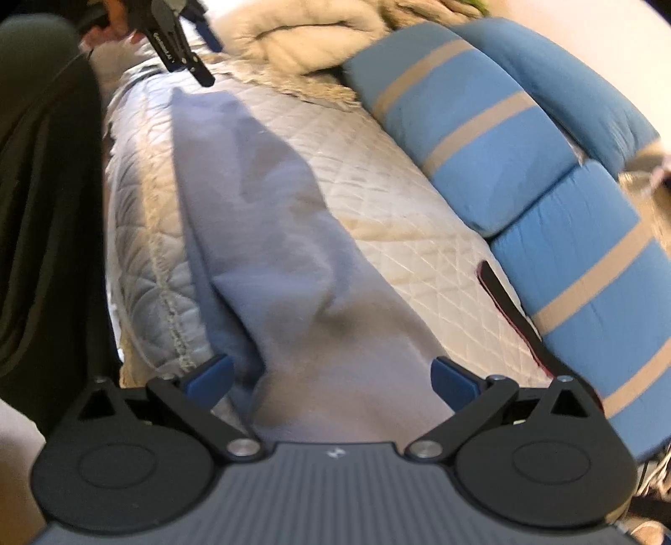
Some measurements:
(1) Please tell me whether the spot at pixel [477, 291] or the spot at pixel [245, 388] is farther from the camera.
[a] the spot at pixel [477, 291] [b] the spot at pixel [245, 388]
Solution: [a]
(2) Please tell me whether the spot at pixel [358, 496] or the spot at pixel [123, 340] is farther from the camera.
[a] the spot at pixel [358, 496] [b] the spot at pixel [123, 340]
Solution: [b]
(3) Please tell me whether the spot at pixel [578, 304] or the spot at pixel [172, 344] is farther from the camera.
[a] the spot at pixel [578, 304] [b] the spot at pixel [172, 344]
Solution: [a]
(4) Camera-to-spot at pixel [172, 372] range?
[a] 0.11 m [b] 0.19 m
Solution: [b]
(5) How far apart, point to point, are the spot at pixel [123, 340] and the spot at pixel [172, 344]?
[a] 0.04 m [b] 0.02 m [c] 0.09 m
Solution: [c]
